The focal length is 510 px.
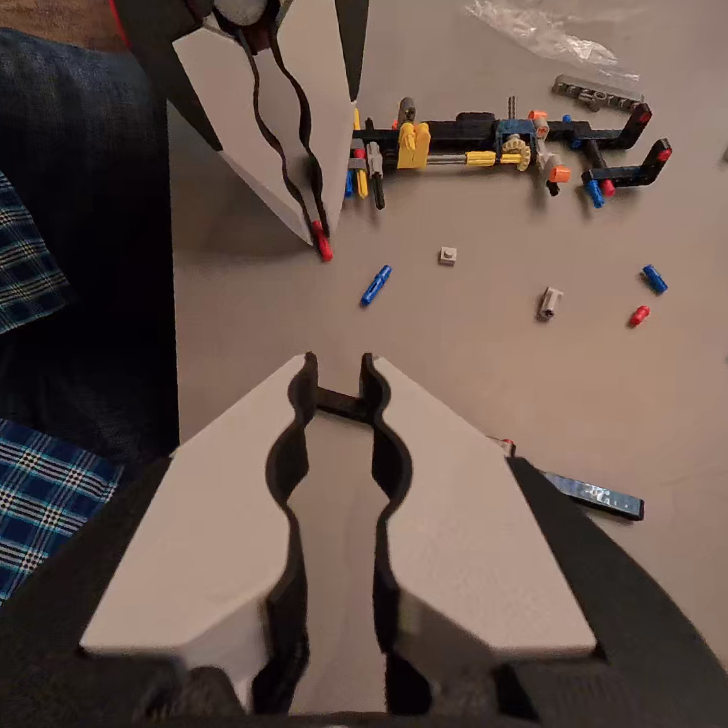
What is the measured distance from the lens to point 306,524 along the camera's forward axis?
20.3 centimetres

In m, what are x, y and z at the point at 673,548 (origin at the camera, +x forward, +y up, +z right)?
(0.212, -0.079, 0.128)

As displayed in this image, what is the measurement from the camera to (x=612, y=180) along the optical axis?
297mm

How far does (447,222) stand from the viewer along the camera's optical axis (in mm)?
287

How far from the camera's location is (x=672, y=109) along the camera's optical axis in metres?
0.34

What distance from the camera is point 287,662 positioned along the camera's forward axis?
0.582ft

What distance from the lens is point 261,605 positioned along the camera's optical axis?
0.07m

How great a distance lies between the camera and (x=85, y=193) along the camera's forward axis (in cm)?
32.7

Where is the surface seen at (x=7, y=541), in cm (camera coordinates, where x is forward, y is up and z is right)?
(20.7, -7.8, -15.5)

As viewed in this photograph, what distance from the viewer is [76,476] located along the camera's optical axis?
229 mm

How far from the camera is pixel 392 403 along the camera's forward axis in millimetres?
110
